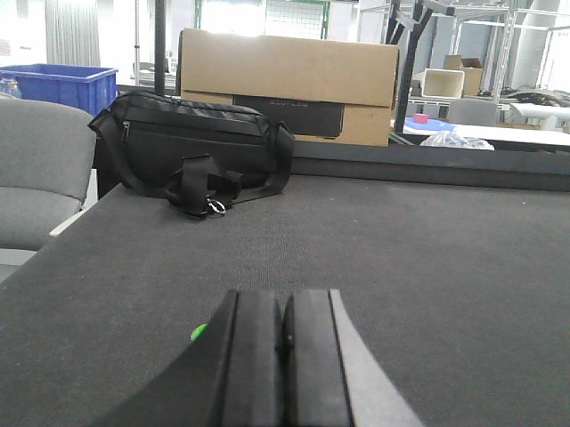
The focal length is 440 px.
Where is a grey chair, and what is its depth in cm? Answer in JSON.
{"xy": [39, 169], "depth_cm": 112.9}
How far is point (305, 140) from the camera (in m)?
0.94
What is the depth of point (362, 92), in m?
0.92
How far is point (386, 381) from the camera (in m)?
0.08
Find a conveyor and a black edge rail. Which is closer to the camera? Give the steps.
Conveyor: at (402, 266), depth: about 55.2 cm
Black edge rail: at (427, 164), depth: about 94.4 cm
Comparison: 55.2 < 94.4
Answer: conveyor
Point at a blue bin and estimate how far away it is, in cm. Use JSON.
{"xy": [58, 84], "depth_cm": 136.8}
